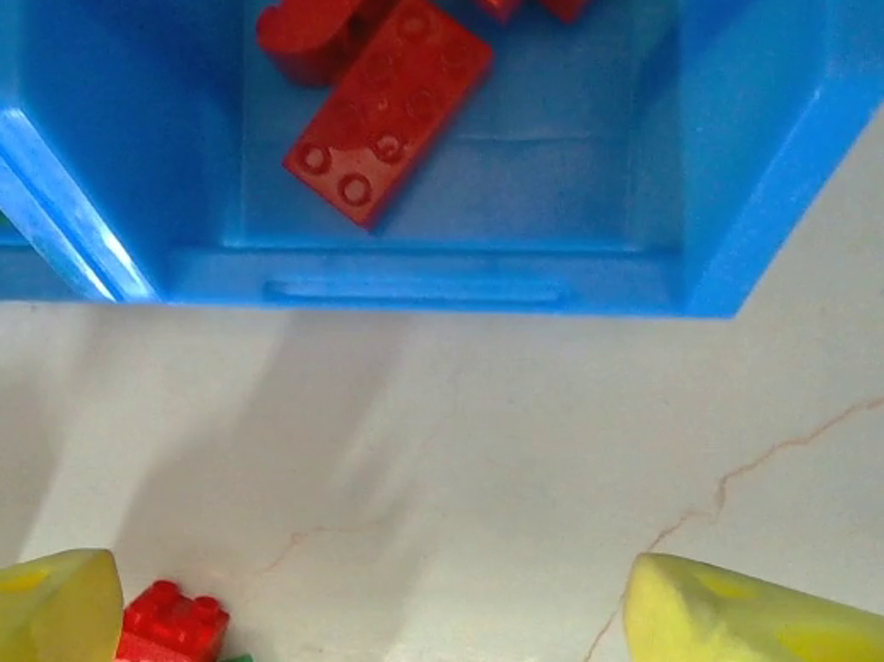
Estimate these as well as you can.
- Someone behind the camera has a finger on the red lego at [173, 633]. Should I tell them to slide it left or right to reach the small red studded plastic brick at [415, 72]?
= right
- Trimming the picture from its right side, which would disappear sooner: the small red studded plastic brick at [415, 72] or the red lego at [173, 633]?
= the small red studded plastic brick
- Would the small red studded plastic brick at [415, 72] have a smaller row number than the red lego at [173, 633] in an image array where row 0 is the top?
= yes
